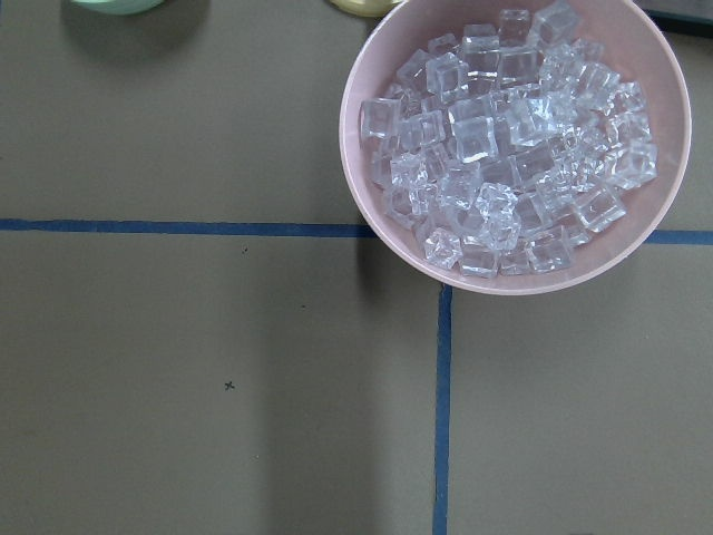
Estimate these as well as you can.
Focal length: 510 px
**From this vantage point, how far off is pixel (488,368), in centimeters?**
Roughly 39.0 cm from the viewpoint.

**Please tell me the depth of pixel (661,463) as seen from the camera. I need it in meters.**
The camera is 0.372 m from pixel (661,463).

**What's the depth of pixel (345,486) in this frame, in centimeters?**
Approximately 39.5 cm.

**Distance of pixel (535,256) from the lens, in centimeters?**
The depth is 33.9 cm.

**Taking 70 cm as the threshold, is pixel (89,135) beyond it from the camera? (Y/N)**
N.

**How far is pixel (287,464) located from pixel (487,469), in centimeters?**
It's about 15.2 cm.

